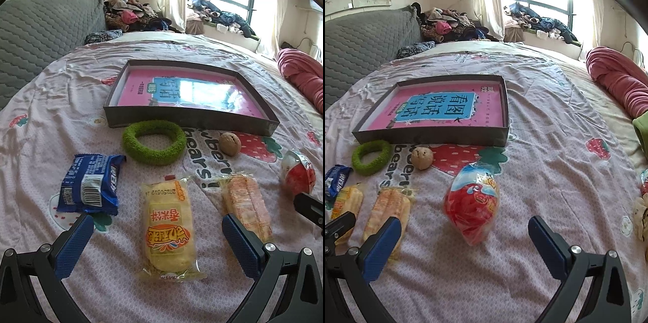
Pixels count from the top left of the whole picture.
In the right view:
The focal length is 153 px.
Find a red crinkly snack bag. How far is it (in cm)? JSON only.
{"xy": [473, 208], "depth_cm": 11.5}
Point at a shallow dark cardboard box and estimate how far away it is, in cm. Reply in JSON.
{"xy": [432, 138], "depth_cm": 23.7}
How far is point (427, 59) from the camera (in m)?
0.572
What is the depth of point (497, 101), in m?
0.295
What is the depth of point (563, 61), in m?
0.683
